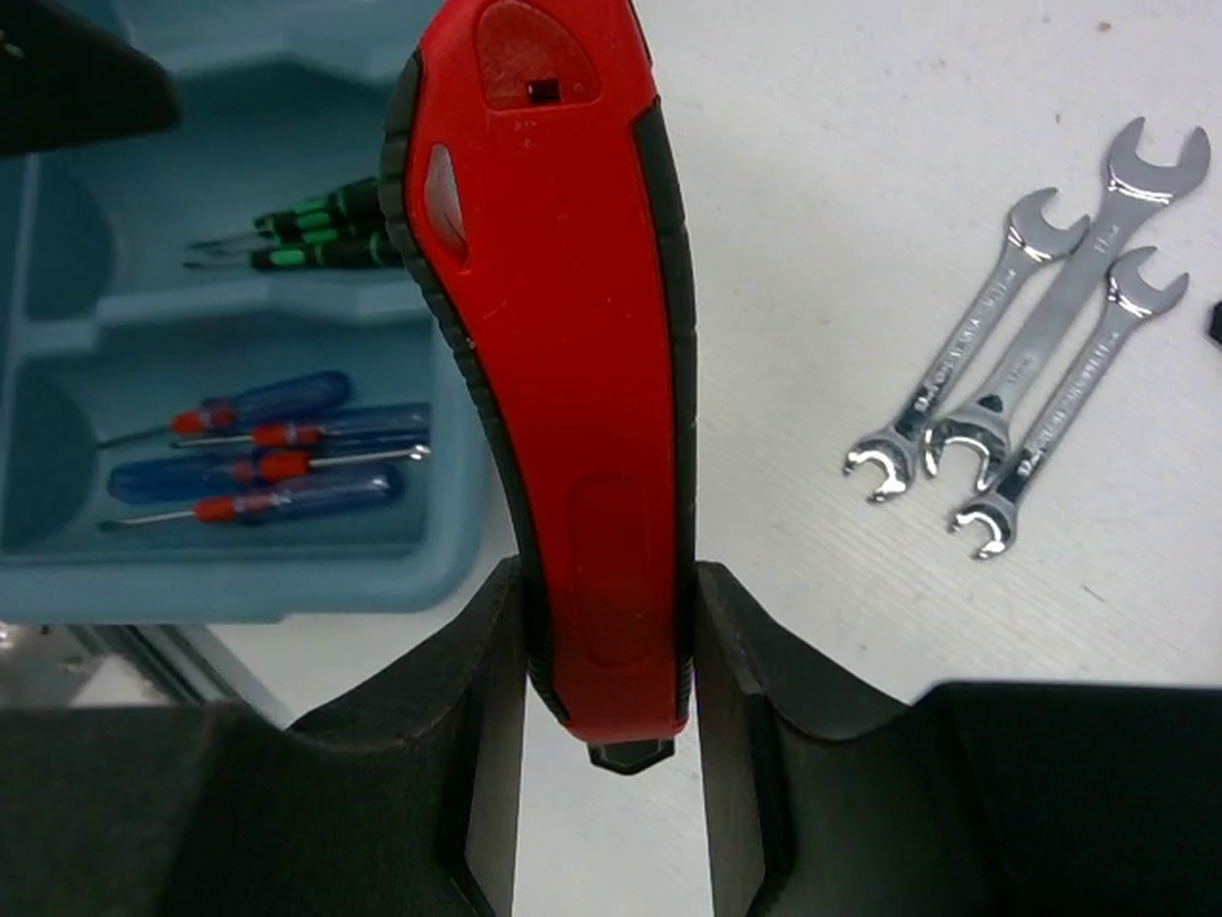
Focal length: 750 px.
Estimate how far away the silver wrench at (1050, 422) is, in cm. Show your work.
Actual size ≈ 12.3 cm
Edges: (982, 522), (1147, 283)
Size in pixels = √((1147 − 982)² + (522 − 283)²) = 290 px
Distance = focal length × actual size / size in pixels = 750 × 12.3 / 290 = 31.8 cm
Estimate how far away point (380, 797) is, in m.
0.053
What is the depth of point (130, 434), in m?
0.408
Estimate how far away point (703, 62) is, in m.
0.379
